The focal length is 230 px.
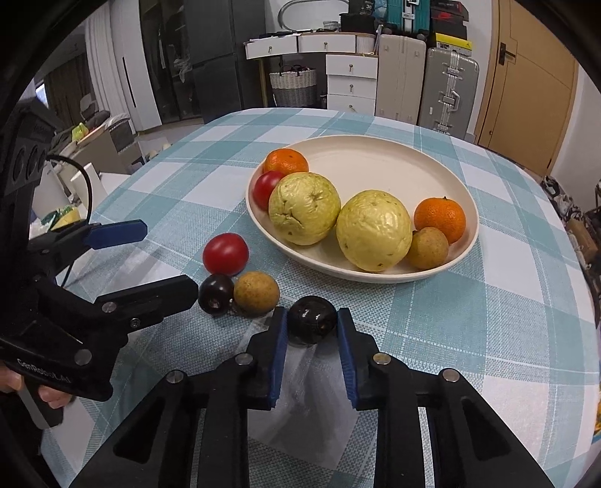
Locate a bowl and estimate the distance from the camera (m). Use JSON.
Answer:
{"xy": [465, 248], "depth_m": 0.138}

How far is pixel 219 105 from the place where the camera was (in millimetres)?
1616

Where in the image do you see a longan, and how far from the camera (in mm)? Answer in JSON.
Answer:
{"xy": [257, 292], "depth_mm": 123}

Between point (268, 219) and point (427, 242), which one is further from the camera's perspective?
point (268, 219)

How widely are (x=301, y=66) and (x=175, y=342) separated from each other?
201.8cm

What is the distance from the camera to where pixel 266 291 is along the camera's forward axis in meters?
0.125

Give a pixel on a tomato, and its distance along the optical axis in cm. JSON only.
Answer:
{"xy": [225, 253], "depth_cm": 14.2}

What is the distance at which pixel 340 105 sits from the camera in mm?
1456

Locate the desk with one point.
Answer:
[507,338]

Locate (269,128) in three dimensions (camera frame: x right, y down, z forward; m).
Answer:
(-0.072, -0.225, 0.347)

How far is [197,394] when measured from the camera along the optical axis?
62 mm

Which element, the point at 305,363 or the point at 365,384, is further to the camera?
the point at 305,363

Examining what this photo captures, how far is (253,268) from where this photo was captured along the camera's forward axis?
166mm

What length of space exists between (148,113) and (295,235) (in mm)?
3372

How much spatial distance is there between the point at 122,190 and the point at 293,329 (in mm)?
370

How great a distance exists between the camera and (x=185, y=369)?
0.385ft

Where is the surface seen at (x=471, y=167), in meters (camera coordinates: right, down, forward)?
(0.243, -0.139, 0.266)

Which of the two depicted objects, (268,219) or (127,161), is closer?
(268,219)

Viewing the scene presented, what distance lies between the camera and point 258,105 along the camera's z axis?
168.1 centimetres

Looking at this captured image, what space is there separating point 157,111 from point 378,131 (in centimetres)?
303.6

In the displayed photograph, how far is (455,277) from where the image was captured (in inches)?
6.05
